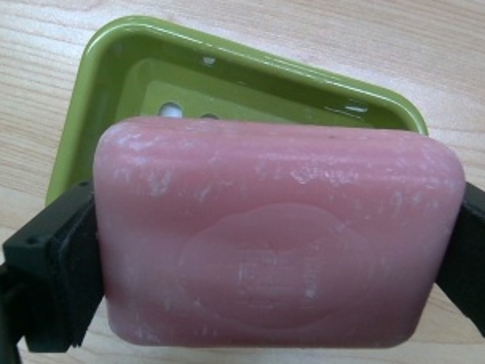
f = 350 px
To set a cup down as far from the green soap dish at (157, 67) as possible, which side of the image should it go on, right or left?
Right

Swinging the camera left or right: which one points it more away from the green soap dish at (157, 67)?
Right

